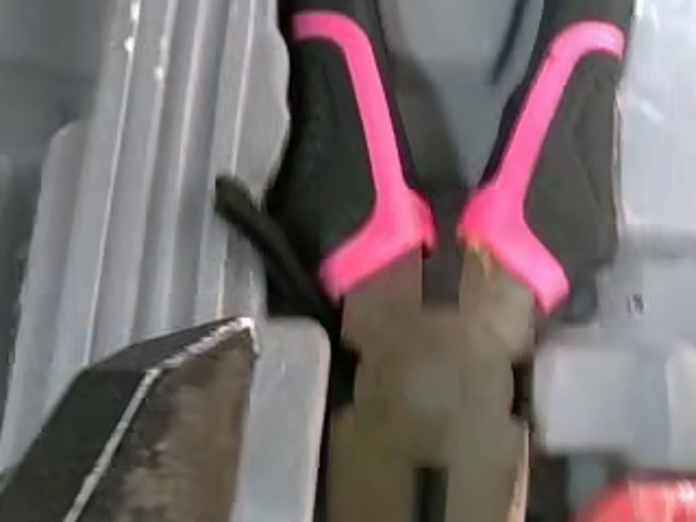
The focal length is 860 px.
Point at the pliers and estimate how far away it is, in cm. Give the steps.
Pixel: (427, 446)
Edges: (296, 243), (604, 262)
Apparent size = sqrt((604 - 296)^2 + (262 - 243)^2) = 309 px
Physical size ≈ 4.5 cm
Depth = focal length * physical size / apparent size = 860 * 4.5 / 309 = 12.5 cm
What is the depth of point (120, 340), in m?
0.105
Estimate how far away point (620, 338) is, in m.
0.128
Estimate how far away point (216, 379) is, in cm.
8.5
